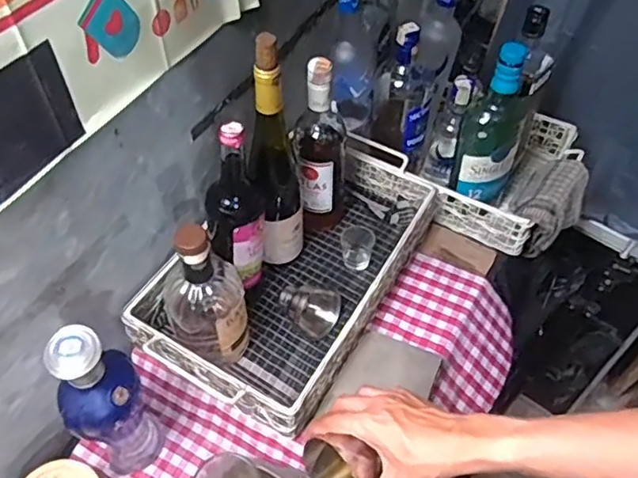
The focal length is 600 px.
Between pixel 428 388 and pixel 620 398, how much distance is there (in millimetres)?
919

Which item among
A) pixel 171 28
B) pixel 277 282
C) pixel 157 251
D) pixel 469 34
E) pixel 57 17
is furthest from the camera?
pixel 469 34

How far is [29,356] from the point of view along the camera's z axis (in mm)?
617

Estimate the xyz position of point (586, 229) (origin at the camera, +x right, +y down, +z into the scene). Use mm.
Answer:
(499, -17, 1109)

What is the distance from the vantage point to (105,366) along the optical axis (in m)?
0.609

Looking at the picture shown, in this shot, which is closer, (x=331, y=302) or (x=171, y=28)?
(x=171, y=28)

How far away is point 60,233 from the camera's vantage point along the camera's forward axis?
0.602 meters

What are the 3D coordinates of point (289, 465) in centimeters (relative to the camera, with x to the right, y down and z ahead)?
(-3.6, 27.7, 72.7)

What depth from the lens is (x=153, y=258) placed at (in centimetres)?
76.6

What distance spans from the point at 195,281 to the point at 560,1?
766 mm

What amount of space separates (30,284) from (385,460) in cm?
38.4

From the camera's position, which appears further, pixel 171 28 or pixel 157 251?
pixel 157 251

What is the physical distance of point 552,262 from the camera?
1098 millimetres

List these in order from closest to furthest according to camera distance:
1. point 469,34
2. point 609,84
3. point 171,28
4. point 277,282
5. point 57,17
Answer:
point 57,17 → point 171,28 → point 277,282 → point 609,84 → point 469,34

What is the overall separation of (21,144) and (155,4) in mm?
191

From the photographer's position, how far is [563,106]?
1.028 metres

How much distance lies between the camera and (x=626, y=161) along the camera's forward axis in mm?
1030

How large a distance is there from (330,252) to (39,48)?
49.1cm

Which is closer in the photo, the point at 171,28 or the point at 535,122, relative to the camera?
the point at 171,28

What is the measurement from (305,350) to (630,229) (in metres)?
0.670

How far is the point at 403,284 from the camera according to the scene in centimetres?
85.5

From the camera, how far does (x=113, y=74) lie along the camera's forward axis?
1.873 ft

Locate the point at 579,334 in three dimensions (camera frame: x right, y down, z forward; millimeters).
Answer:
(520, 191, 1191)
